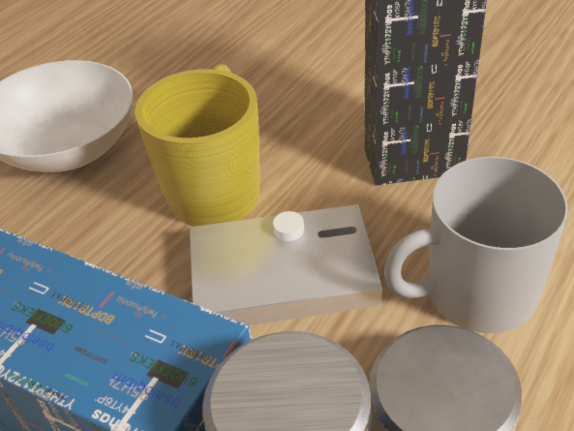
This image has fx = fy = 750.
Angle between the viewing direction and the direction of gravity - 45 degrees
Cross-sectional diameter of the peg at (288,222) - 2.1 cm
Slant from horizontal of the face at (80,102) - 44 degrees
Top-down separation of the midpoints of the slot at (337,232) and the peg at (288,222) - 3.4 cm
